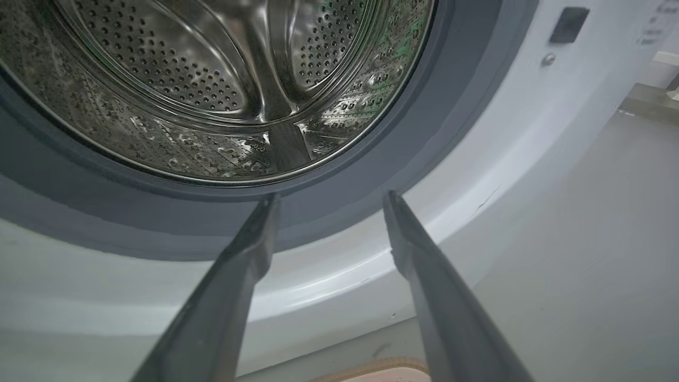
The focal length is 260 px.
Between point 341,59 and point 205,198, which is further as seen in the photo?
point 341,59

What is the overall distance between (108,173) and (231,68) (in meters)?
0.35

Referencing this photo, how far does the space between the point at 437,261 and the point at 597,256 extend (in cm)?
77.4

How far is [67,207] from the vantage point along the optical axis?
0.507ft

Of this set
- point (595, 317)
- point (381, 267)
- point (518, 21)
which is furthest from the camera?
point (595, 317)

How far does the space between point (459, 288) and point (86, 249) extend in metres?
0.24

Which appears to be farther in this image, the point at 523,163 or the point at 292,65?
the point at 292,65

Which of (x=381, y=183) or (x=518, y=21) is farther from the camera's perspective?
(x=381, y=183)

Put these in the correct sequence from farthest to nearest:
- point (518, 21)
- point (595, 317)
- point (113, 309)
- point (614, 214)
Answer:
point (614, 214) → point (595, 317) → point (113, 309) → point (518, 21)

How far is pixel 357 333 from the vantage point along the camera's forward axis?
436mm

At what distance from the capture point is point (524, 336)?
466 mm

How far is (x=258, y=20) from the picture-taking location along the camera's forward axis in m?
0.44

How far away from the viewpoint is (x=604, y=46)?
0.18 meters

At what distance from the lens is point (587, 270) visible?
1.817 ft

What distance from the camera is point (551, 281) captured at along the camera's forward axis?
21.27 inches

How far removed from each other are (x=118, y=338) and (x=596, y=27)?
458 mm

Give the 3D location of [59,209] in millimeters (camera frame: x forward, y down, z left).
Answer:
(153, 15, 170)

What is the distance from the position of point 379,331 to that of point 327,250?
11.74 inches

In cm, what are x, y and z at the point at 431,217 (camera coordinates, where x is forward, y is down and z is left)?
(27.9, 3.6, -10.0)

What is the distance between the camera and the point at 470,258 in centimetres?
35.0

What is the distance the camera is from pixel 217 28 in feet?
1.41

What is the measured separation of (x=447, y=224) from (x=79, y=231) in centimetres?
30.7

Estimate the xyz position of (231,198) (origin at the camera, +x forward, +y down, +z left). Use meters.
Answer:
(0.258, 0.014, 0.104)
